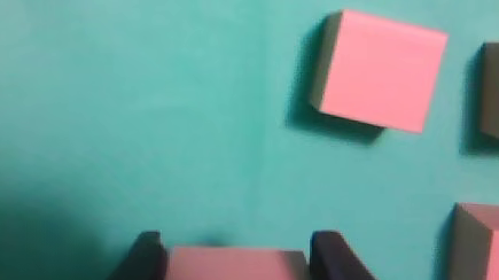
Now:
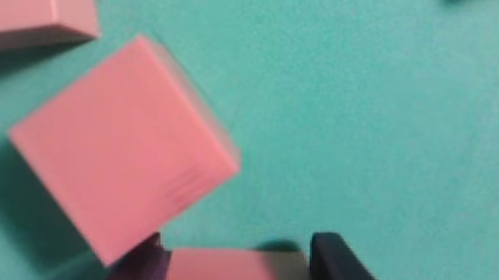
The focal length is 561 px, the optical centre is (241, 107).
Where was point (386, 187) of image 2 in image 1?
out of view
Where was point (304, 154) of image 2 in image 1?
out of view
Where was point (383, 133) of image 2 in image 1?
out of view
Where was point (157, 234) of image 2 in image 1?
on the gripper
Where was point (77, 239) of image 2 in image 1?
out of view
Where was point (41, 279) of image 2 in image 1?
out of view
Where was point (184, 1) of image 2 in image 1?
out of view
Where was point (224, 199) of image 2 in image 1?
out of view
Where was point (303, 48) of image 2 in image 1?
out of view
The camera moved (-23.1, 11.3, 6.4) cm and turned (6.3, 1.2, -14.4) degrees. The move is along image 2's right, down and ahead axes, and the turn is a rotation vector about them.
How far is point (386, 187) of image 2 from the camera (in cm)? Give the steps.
Match in image 1: out of view, so can't triangulate
Depth by eye: about 13.0 cm
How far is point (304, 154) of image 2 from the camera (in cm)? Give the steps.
Match in image 1: out of view, so can't triangulate
Depth by eye: about 13.0 cm
